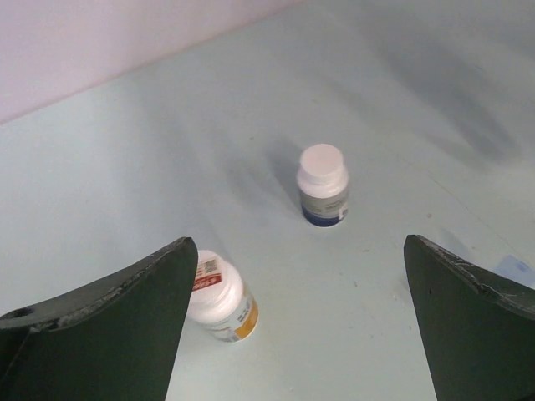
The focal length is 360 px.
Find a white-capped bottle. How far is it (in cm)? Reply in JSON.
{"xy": [322, 179], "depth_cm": 32.4}
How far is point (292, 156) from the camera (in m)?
0.45
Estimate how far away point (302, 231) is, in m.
0.39
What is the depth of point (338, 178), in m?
0.33
